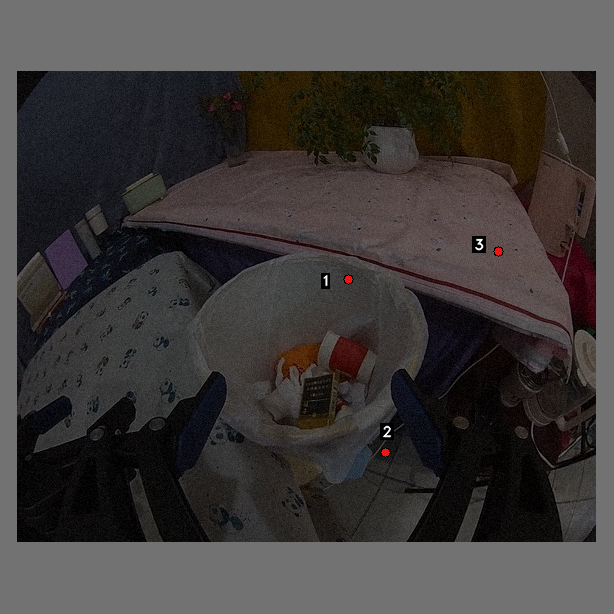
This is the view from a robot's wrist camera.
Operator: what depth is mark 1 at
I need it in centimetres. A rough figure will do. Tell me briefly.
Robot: Looks like 33 centimetres.
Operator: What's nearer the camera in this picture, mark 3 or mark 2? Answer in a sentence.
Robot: Mark 3 is the nearer one.
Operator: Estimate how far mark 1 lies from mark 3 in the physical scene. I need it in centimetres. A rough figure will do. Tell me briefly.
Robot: ~24 centimetres
